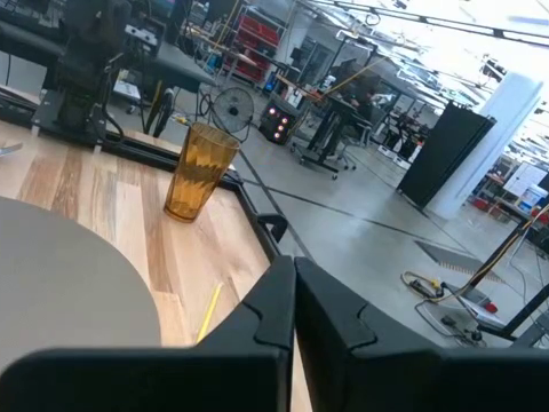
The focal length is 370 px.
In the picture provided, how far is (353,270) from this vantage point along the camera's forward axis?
289.3 centimetres

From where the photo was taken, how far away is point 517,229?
2.895m

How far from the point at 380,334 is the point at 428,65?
622.5 cm

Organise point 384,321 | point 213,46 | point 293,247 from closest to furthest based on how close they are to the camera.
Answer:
point 384,321, point 293,247, point 213,46

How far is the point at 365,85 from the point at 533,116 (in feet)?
8.241

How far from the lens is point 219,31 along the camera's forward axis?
481.3cm

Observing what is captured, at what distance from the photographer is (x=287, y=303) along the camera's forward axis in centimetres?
7.4

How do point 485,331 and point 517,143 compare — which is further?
point 517,143

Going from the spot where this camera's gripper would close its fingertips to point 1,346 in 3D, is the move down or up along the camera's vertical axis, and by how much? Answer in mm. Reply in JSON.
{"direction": "down", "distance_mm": 101}

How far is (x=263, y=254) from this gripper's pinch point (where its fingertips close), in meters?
0.561

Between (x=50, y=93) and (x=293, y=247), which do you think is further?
(x=293, y=247)

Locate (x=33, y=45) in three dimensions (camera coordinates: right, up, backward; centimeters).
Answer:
(-59.4, 39.6, -87.5)

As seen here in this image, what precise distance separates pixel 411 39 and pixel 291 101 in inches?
79.63

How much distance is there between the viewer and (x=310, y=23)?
519.7 centimetres

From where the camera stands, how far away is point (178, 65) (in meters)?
1.101

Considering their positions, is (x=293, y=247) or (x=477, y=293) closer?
(x=293, y=247)

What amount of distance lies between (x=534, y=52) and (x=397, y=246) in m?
3.520

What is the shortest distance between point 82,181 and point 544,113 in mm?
6048

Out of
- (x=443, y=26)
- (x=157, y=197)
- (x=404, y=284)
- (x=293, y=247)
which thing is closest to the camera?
(x=157, y=197)

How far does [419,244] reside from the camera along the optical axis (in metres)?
4.301

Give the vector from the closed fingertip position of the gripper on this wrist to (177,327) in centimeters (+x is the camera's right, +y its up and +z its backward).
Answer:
(-11.7, -12.2, -30.9)

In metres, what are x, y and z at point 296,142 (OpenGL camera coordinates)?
(0.307, 0.889, -5.195)

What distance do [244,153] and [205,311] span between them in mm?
3649

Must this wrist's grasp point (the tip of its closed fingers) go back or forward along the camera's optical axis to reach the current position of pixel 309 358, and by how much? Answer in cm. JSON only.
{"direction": "back", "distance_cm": 2.4}

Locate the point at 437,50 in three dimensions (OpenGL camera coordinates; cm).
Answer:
(235.5, 224.4, -541.3)

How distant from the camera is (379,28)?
5.463 metres

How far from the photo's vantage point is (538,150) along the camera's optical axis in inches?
200.30
